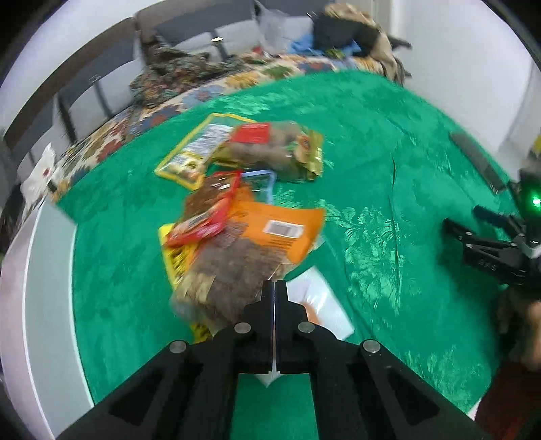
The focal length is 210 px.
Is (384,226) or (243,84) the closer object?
(384,226)

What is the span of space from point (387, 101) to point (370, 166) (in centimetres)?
26.4

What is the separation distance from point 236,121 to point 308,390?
36.2 cm

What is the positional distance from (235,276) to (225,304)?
0.025 meters

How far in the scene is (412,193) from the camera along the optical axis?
223 mm

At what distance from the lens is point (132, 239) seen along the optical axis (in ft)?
0.777

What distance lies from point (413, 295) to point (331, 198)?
0.460ft

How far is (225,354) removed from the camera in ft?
0.202

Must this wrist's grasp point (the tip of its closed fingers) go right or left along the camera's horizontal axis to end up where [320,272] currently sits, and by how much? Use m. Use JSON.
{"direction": "right", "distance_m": 0.045}

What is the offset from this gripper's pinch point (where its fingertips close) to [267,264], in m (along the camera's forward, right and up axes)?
(0.033, -0.004, 0.010)

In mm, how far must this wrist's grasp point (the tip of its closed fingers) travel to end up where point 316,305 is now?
62

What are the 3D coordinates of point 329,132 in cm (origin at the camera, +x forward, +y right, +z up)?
(29.4, 8.9, 15.8)

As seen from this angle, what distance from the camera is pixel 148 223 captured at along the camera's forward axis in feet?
0.806

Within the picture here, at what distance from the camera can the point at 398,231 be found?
0.661 feet

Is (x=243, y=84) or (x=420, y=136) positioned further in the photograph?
(x=243, y=84)

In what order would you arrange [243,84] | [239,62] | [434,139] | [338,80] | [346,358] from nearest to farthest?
1. [346,358]
2. [434,139]
3. [338,80]
4. [243,84]
5. [239,62]

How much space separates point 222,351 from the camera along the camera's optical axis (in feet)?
0.207

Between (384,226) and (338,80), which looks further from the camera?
(338,80)

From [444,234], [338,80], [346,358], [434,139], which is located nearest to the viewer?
[346,358]

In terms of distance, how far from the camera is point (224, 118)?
0.995ft

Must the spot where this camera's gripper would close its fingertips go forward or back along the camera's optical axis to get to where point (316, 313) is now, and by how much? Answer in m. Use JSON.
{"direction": "forward", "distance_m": 0.035}

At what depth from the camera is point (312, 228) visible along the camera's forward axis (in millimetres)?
188

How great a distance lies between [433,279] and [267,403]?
8.07 inches

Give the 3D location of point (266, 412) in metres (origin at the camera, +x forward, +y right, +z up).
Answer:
(0.132, -0.005, -0.157)

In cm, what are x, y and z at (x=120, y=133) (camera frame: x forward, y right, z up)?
(58.4, -59.4, 39.0)

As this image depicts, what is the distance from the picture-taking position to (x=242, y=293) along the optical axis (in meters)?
0.151

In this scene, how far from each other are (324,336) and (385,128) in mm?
362
